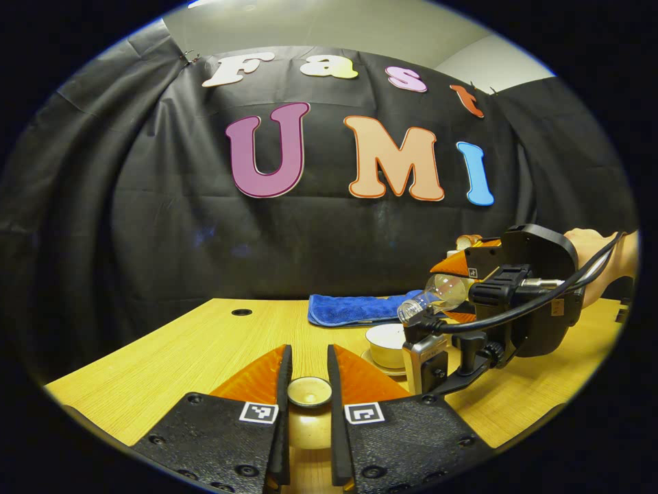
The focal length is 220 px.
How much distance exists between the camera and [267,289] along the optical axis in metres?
0.633

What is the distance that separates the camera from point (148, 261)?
0.472 m

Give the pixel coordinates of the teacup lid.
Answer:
[309, 391]

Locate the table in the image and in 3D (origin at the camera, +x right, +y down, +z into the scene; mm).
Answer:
[181,357], at (-206, 179, 223)

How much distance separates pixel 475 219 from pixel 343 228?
48.6cm

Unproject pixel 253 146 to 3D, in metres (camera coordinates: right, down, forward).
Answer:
(-0.212, -0.334, 0.549)

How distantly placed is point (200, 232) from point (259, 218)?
191 mm

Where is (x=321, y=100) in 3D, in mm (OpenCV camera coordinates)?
(-11, -553, 577)

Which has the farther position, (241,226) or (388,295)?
(388,295)

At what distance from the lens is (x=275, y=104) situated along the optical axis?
56.3 centimetres

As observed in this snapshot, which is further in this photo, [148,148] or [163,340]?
[148,148]

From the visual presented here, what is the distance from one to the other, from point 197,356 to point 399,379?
0.278m

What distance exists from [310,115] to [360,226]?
427 millimetres

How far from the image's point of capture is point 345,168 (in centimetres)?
59.2

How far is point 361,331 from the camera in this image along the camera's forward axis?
391mm

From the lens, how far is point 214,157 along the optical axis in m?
0.569

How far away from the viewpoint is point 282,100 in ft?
1.853

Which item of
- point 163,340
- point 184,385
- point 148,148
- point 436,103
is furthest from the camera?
point 436,103

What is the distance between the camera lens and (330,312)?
0.423 m
